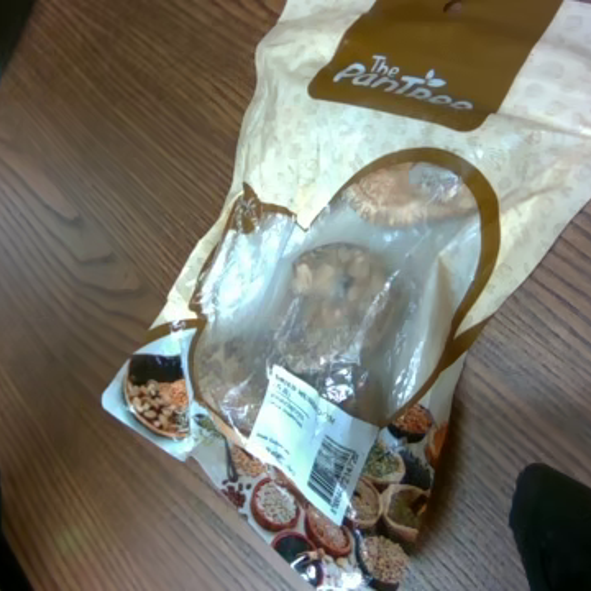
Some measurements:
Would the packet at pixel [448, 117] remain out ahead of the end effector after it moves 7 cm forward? yes
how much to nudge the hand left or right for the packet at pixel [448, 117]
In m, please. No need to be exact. 0.06 right
